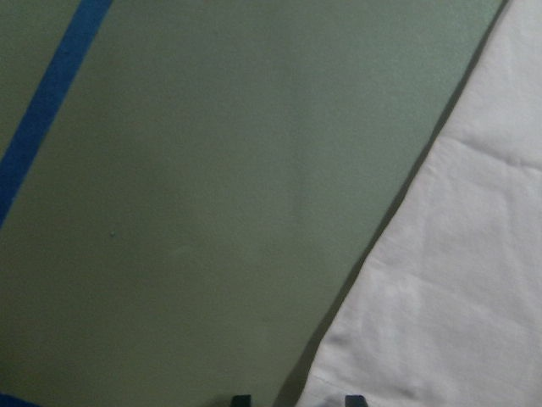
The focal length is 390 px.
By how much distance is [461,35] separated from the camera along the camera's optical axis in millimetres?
169

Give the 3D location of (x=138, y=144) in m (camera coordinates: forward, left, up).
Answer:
(0.150, 0.051, 0.023)

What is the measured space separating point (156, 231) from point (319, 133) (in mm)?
75

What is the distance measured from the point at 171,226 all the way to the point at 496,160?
140 millimetres

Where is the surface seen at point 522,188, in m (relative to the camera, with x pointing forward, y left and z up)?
(0.173, -0.111, 0.008)

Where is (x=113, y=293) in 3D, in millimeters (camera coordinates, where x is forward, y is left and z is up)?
(148, 60, -33)

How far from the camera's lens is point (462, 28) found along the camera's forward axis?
0.169m

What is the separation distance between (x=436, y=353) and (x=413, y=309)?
2.1 centimetres

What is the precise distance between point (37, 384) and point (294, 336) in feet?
0.319

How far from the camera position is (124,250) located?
14.9 cm

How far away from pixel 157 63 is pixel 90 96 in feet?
0.092

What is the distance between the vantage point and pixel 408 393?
163 millimetres

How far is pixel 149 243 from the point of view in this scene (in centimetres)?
15.0

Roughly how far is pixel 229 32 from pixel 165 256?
9.1cm

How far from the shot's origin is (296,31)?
159 millimetres

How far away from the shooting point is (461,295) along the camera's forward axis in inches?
6.62

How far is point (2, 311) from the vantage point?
0.469ft

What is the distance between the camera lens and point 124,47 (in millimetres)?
150
